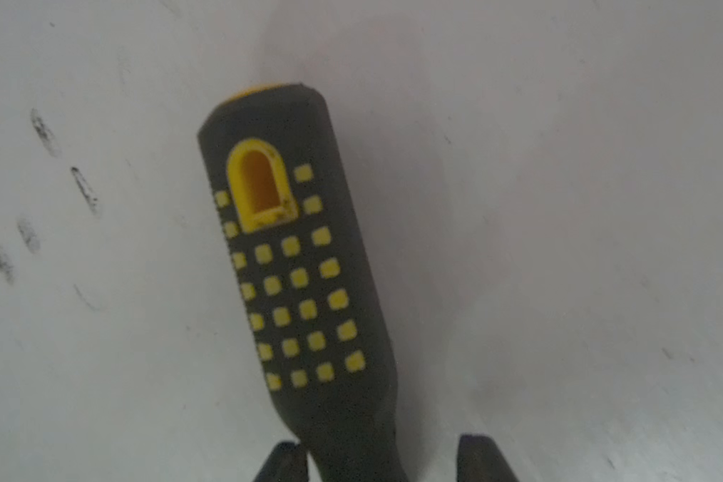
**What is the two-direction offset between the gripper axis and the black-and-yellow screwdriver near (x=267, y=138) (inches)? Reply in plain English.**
It's 0.8 inches left and 2.2 inches up in the gripper's frame.

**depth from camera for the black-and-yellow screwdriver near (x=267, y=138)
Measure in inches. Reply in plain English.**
Estimated at 3.3 inches.

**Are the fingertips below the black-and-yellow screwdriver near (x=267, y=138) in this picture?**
Yes.

